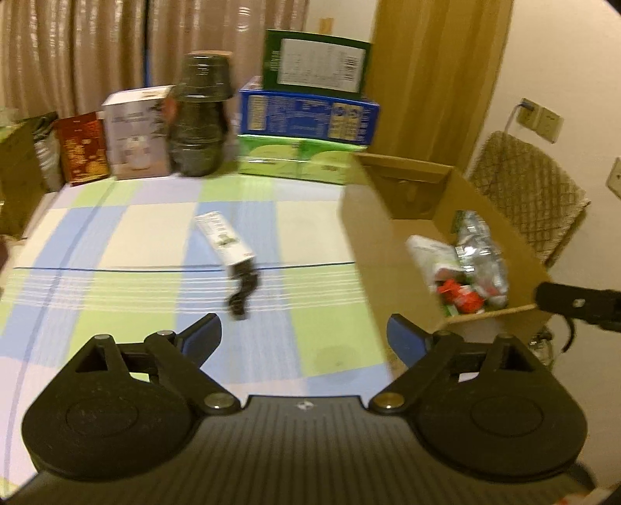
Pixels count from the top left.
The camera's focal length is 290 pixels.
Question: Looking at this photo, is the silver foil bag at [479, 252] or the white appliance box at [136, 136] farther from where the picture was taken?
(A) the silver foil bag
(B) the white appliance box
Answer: (B)

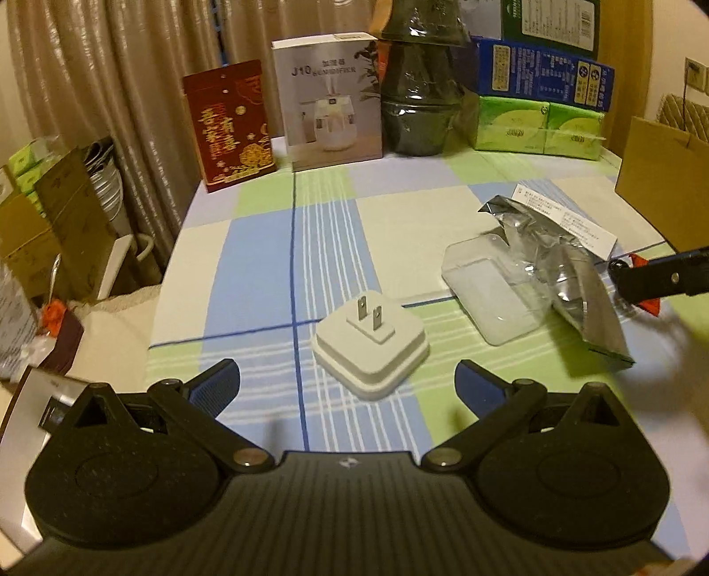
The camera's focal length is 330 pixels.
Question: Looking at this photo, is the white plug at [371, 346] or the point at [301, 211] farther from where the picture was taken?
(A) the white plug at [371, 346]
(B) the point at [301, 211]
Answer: (B)

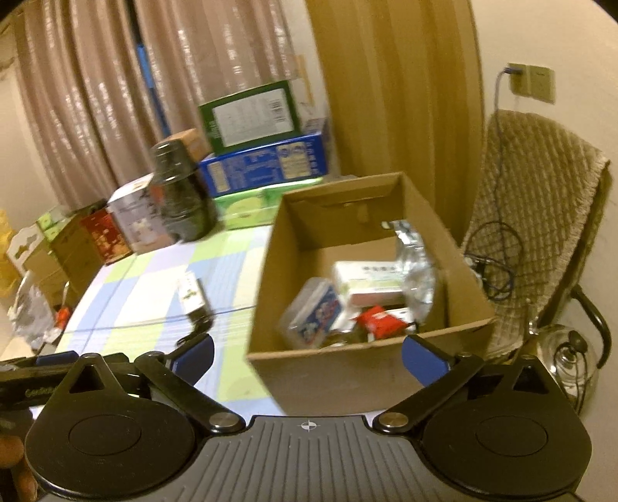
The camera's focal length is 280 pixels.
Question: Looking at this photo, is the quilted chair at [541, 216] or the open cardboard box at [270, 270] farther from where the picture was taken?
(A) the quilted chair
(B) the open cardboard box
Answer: (A)

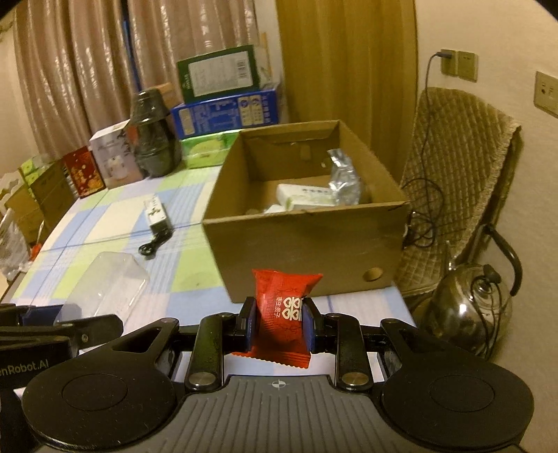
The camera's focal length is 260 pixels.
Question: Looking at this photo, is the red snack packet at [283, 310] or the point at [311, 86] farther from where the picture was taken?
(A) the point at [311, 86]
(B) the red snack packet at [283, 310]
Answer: (A)

